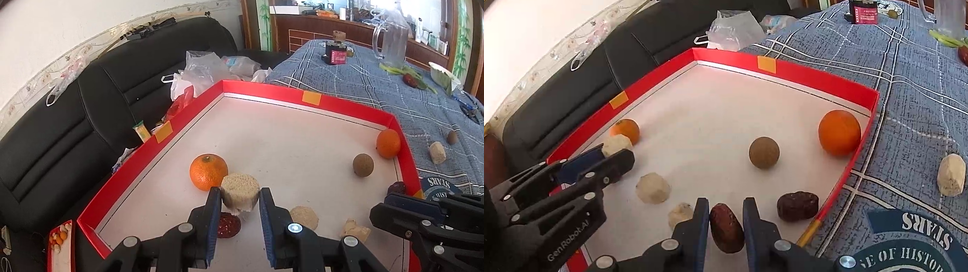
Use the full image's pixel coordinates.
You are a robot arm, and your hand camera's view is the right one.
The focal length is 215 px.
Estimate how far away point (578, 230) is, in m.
0.08
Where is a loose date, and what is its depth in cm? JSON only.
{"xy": [797, 206], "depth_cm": 11.5}
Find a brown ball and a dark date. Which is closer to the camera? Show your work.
Brown ball: pixel (764, 152), depth ≈ 14.2 cm
Dark date: pixel (726, 232), depth ≈ 10.6 cm
Compare the depths: 10.6 < 14.2
Closer to the camera: dark date
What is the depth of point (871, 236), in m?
0.10
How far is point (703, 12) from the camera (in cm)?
87.6
